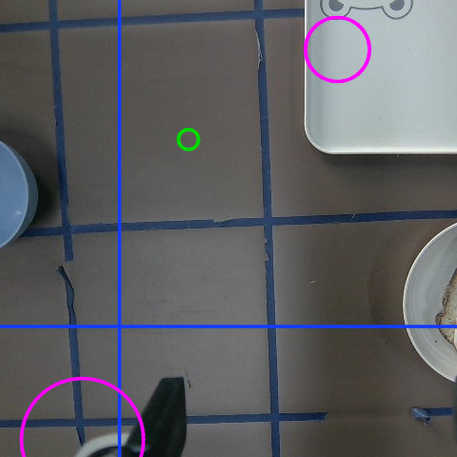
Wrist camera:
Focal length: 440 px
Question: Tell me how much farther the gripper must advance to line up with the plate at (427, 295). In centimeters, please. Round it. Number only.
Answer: 35

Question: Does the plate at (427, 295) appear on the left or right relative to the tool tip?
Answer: right

